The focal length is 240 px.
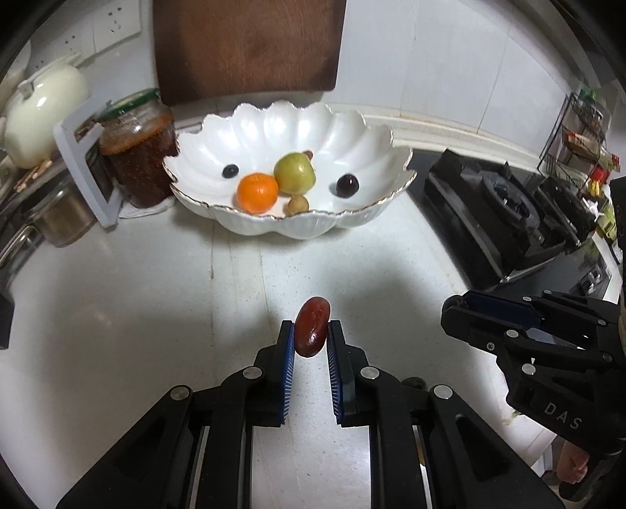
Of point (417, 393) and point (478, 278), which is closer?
point (417, 393)

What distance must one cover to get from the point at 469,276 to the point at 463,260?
22 millimetres

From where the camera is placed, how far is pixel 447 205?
292mm

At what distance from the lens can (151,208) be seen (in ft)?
0.849

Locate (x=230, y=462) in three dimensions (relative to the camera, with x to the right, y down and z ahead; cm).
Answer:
(-1.9, 4.7, 4.1)

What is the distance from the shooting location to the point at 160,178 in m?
0.240

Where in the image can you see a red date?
(312, 331)

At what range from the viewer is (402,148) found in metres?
0.254

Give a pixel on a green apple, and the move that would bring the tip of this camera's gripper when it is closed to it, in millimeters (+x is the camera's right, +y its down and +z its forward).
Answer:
(294, 173), offset (-15, -131, 108)

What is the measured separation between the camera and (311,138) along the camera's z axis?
0.340 m

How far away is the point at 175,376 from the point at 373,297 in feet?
0.602

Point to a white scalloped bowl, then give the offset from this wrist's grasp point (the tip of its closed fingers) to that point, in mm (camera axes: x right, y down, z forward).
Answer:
(250, 129), offset (-88, -241, 186)

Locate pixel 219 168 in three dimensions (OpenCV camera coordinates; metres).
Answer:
(-0.119, -0.128, 0.285)

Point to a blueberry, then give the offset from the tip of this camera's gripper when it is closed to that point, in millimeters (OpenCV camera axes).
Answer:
(230, 170), offset (-101, -156, 149)

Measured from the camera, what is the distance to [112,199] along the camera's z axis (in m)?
0.234

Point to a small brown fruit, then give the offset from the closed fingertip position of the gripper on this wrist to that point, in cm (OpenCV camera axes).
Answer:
(296, 204), offset (-1.2, -9.6, 10.7)

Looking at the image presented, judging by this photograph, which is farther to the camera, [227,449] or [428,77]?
[428,77]

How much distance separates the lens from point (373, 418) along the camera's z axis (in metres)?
0.066

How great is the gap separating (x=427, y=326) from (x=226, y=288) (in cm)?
18.5

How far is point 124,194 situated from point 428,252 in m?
0.414

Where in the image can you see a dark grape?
(347, 185)

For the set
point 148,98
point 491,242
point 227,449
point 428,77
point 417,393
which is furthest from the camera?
point 428,77

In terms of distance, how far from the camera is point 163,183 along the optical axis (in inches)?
9.79
